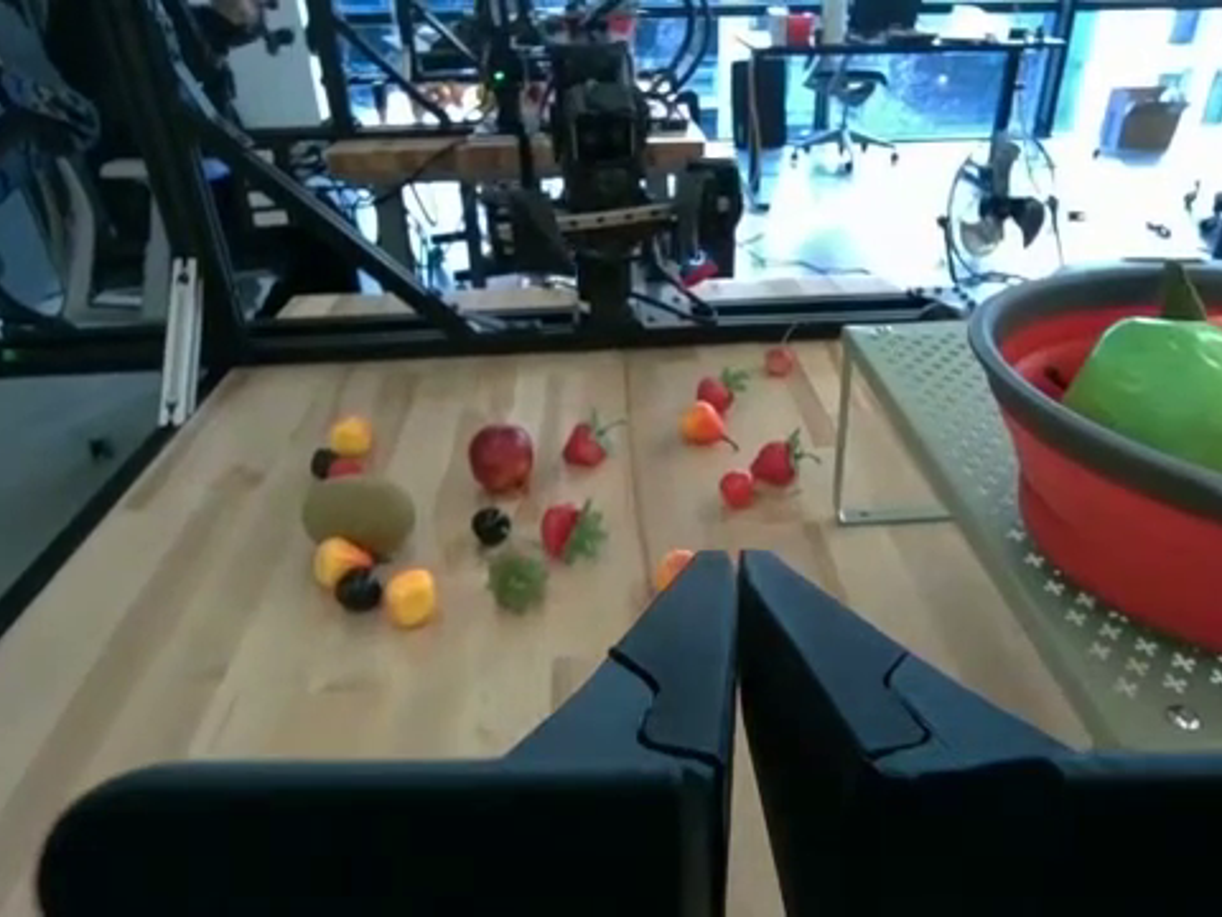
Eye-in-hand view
Q: left or right: which way should the kiwi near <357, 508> move to be centred horizontally in the shot?
A: right
Q: Robot gripper fingers open to 100 millimeters: is the kiwi too wide to fit between them? True or false?
A: false
Q: where is the kiwi near <357, 508> relative to the dark round fruit near <492, 523> in camera left/right, up/down, forward/back terms? No need to be exact.
A: left: 80 millimeters / up: 11 millimeters / back: 20 millimeters
